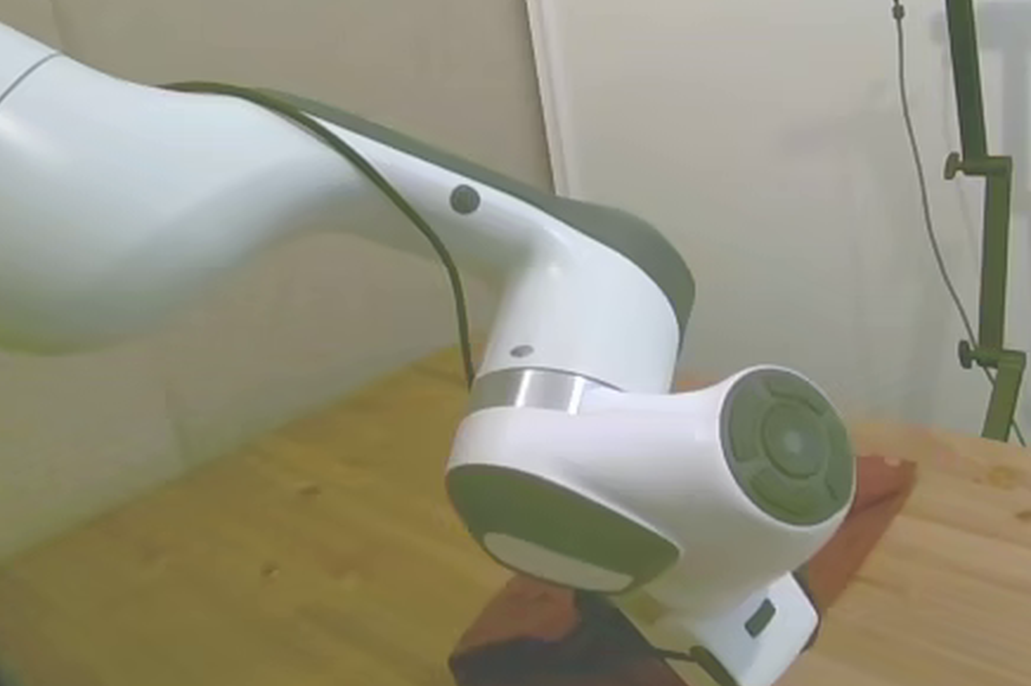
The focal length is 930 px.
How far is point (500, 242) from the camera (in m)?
0.455
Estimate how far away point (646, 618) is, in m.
0.497
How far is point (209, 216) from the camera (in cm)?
35.0
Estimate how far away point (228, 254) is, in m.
0.365
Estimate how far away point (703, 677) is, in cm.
54.3
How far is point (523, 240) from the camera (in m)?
0.456
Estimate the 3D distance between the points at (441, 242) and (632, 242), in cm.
9.4
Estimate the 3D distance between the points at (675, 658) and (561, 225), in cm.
28.5
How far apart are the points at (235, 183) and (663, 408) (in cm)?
19.6
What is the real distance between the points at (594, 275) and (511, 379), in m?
0.065
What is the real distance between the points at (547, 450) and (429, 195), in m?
0.129
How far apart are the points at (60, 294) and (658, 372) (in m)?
0.248
